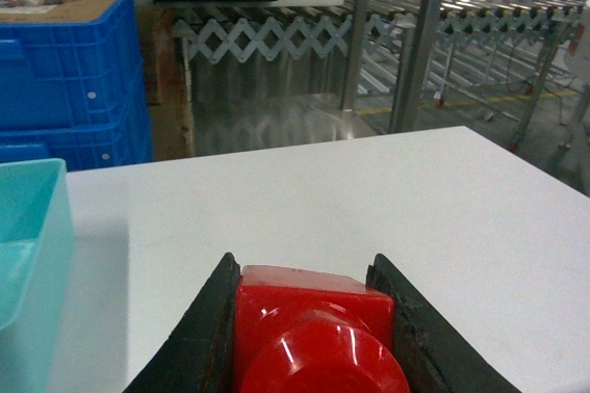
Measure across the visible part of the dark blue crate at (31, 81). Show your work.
Actual size ≈ 15.7 cm
Edge pixels: (23, 24), (38, 128)
Size in pixels = √((38 - 23)² + (128 - 24)²) = 105 px
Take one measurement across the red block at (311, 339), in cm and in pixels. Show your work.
Actual size ≈ 3.0 cm
Edge pixels: (234, 339), (391, 339)
Size in pixels = 391 - 234 = 157 px
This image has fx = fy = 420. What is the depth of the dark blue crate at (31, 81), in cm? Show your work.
Distance = focal length · actual size / size in pixels = 420 · 15.7 / 105 = 62.8 cm
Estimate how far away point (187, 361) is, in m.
0.065
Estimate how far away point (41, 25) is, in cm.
57.9
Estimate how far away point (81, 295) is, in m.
0.426
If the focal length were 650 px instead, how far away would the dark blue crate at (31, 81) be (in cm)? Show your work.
Distance = focal length · actual size / size in pixels = 650 · 15.7 / 105 = 97.2 cm
